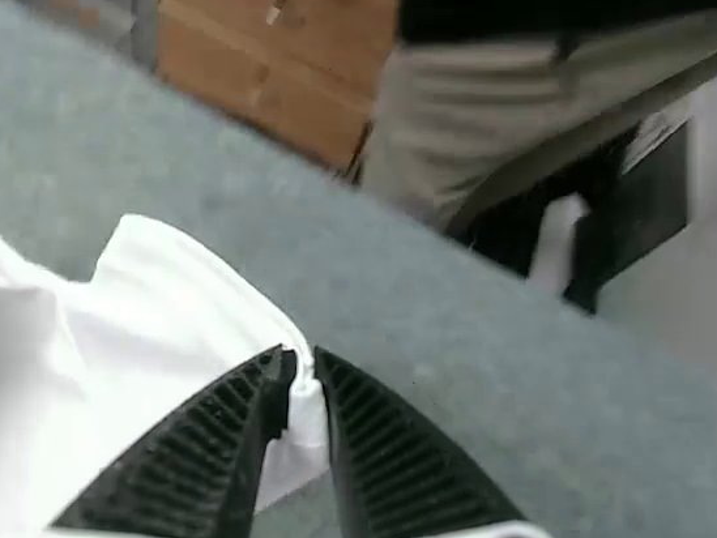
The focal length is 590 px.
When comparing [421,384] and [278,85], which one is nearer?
[421,384]

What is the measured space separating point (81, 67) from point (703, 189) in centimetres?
73.2

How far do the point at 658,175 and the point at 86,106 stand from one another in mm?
773

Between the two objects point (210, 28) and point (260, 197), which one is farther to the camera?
point (210, 28)

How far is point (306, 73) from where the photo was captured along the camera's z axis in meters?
1.078

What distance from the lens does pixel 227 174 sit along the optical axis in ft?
1.485

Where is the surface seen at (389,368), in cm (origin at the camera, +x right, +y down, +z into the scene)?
(2.1, 6.7, 39.7)

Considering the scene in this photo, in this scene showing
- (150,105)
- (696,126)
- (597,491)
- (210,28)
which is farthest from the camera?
(210,28)

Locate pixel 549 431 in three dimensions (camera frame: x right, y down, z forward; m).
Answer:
(0.126, 0.108, 0.397)

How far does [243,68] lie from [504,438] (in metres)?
0.943

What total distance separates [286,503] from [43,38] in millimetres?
417

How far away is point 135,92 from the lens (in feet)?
1.557

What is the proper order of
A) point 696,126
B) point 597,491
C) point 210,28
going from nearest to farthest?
point 597,491
point 696,126
point 210,28

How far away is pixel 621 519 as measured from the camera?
379mm

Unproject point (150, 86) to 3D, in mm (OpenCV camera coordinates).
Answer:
(-169, -148, 481)

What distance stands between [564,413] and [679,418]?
8.7cm

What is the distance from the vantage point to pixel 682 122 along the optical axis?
0.870 metres

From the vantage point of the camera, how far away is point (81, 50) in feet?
1.594

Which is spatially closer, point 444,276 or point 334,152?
point 444,276

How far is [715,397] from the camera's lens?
43.6cm

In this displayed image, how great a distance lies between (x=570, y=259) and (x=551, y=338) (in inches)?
25.00

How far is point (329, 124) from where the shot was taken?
45.68 inches

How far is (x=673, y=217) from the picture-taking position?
0.817 meters
